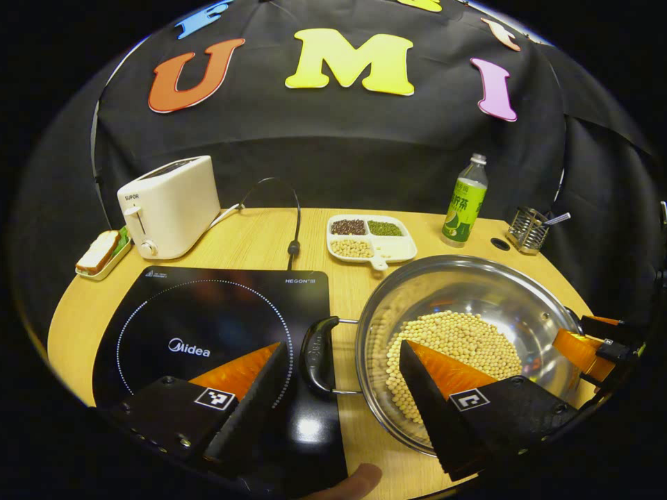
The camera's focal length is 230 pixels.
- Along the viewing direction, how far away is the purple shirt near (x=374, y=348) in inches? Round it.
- not in frame
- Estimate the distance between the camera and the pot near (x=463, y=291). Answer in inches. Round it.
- 9 inches
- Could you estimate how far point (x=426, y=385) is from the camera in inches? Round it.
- 3 inches
